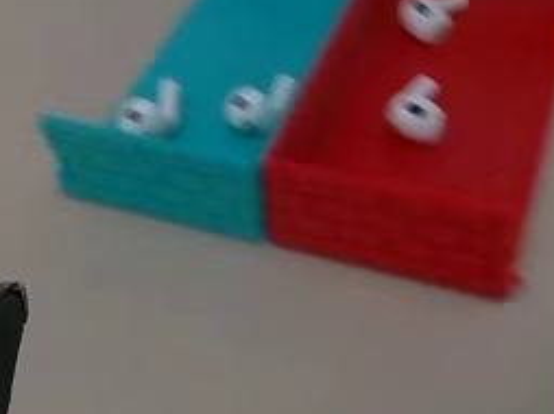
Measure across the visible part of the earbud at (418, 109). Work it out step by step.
Real size ≈ 1.9 cm
Edges: (400, 90), (441, 132)
Size in the image = √((441 − 400)² + (132 − 90)²) = 59 px
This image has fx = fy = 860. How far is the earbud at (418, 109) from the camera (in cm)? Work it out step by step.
Distance = focal length × real size ÷ size in the image = 860 × 1.9 ÷ 59 = 27.7 cm
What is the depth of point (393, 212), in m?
0.233
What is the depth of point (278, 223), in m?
0.255
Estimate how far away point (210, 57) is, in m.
0.319
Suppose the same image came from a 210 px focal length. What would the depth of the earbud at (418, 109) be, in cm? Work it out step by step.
Distance = focal length × real size ÷ size in the image = 210 × 1.9 ÷ 59 = 6.8 cm
